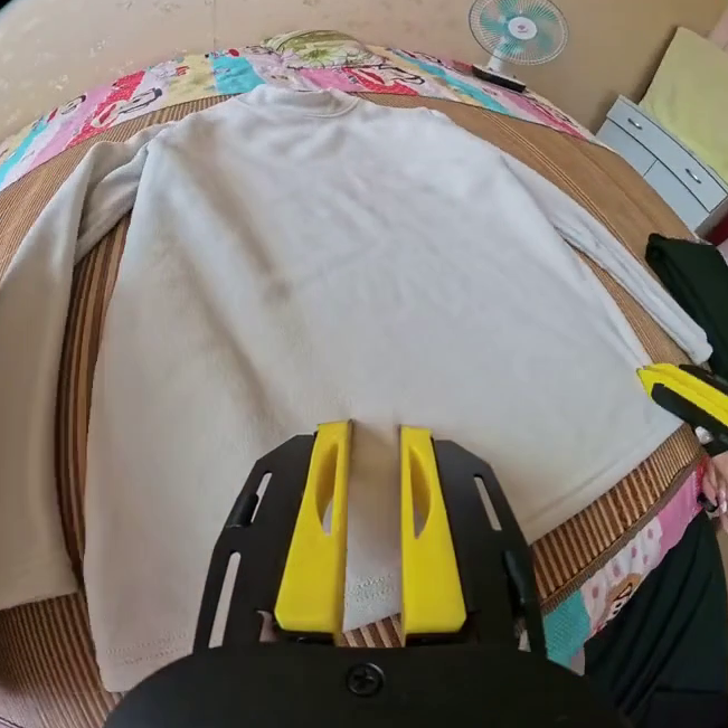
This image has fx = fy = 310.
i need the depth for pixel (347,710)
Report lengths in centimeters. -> Approximately 3.0 cm
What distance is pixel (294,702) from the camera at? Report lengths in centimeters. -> Approximately 3.1 cm
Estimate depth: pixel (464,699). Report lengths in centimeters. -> Approximately 3.1 cm
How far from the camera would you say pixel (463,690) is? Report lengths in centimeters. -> Approximately 3.2 cm
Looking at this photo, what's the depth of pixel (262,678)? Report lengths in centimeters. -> Approximately 3.5 cm
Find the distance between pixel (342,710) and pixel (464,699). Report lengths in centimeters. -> Approximately 2.1 cm
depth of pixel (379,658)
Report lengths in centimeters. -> Approximately 3.9 cm
